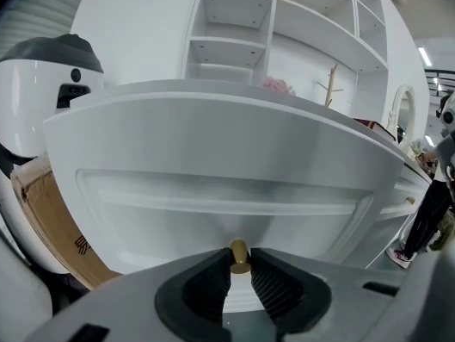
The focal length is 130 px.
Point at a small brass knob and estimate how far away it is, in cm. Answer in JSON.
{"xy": [239, 257], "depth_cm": 8.8}
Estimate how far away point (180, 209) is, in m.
0.090
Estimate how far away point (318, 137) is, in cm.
7.7
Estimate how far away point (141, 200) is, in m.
0.085
